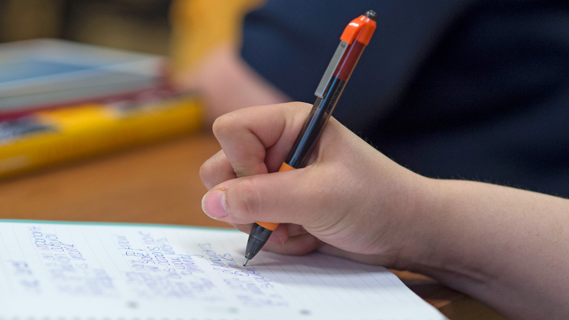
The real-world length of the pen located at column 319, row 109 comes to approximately 0.14 m.
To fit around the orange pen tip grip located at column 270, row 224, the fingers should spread 0.01 m.
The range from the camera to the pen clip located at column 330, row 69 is 0.34 m.
